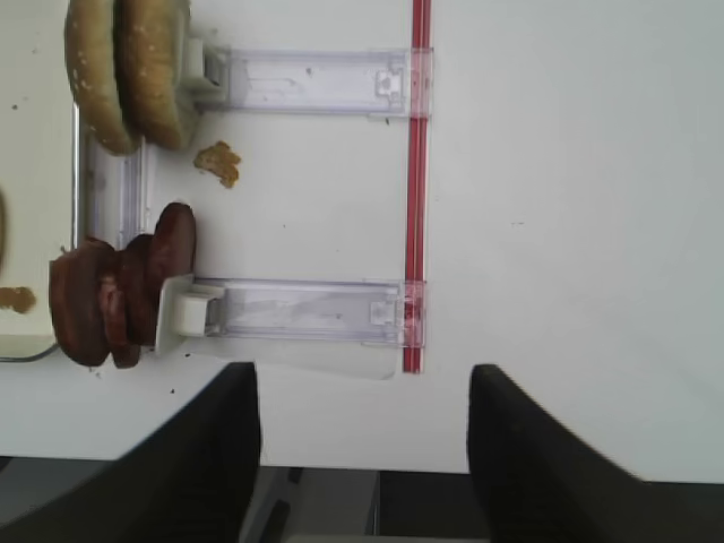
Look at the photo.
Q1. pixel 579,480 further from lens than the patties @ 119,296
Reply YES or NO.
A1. NO

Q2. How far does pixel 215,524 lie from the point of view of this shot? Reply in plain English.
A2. The depth is 92 mm.

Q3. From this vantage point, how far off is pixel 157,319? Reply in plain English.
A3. Maybe 259 mm.

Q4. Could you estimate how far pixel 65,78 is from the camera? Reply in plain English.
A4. The depth is 319 mm.

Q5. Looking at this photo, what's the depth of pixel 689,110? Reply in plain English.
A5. 313 mm.

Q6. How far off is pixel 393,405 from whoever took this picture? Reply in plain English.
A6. Maybe 319 mm.

